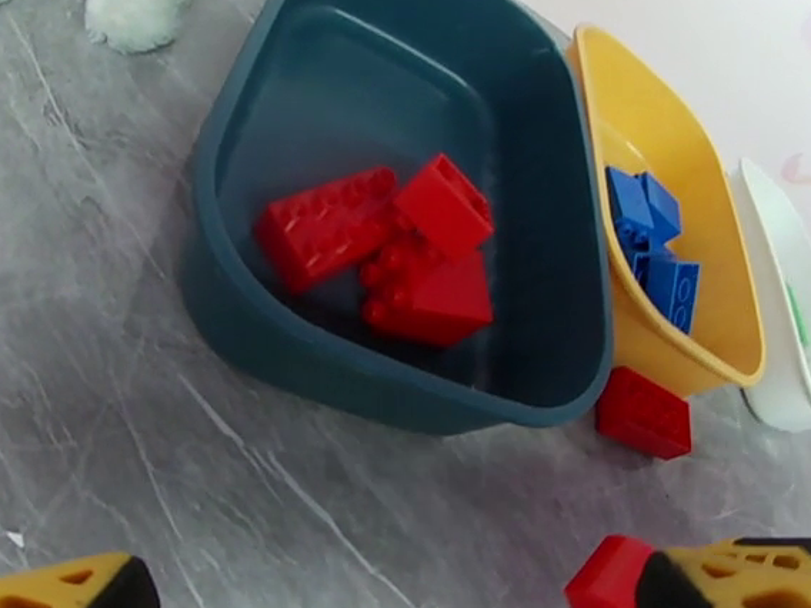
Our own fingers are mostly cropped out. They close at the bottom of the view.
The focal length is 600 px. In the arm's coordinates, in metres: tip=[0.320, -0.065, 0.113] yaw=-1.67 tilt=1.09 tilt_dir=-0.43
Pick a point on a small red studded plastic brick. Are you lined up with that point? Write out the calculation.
Small red studded plastic brick: pixel (439, 204)
Spot straight below the gripper: (225, 585)
Offset right in the picture ~ 0.041 m
Offset up in the picture ~ 0.125 m
Picture right, in the arm's axes = (cos(yaw), sin(yaw)) = (cos(-1.67), sin(-1.67)) = (-0.099, -0.995)
Picture up, in the arm's axes = (-sin(yaw), cos(yaw)) = (0.995, -0.099)
Move = offset right * picture right + offset up * picture up = 0.041 * (-0.099, -0.995) + 0.125 * (0.995, -0.099) = (0.120, -0.053) m
New position = tip + move = (0.320, -0.065) + (0.120, -0.053) = (0.440, -0.118) m
Length of the move = sqrt(0.120**2 + (-0.053)**2) = 0.131 m
Lined up (within 0.02 m)? 0.131 >= 0.02, so no
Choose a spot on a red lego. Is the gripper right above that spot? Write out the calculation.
Red lego: pixel (640, 414)
Spot straight below the gripper: (225, 585)
Offset right in the picture ~ 0.197 m
Offset up in the picture ~ 0.086 m
Picture right, in the arm's axes = (cos(yaw), sin(yaw)) = (cos(-1.67), sin(-1.67)) = (-0.099, -0.995)
Picture up, in the arm's axes = (-sin(yaw), cos(yaw)) = (0.995, -0.099)
Move = offset right * picture right + offset up * picture up = 0.197 * (-0.099, -0.995) + 0.086 * (0.995, -0.099) = (0.066, -0.205) m
New position = tip + move = (0.320, -0.065) + (0.066, -0.205) = (0.386, -0.270) m
Length of the move = sqrt(0.066**2 + (-0.205)**2) = 0.215 m
Lined up (within 0.02 m)? 0.215 >= 0.02, so no
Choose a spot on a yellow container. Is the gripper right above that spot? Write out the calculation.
Yellow container: pixel (644, 129)
Spot straight below the gripper: (225, 585)
Offset right in the picture ~ 0.267 m
Offset up in the picture ~ 0.318 m
Picture right, in the arm's axes = (cos(yaw), sin(yaw)) = (cos(-1.67), sin(-1.67)) = (-0.099, -0.995)
Picture up, in the arm's axes = (-sin(yaw), cos(yaw)) = (0.995, -0.099)
Move = offset right * picture right + offset up * picture up = 0.267 * (-0.099, -0.995) + 0.318 * (0.995, -0.099) = (0.290, -0.297) m
New position = tip + move = (0.320, -0.065) + (0.290, -0.297) = (0.610, -0.362) m
Length of the move = sqrt(0.290**2 + (-0.297)**2) = 0.415 m
Lined up (within 0.02 m)? 0.415 >= 0.02, so no
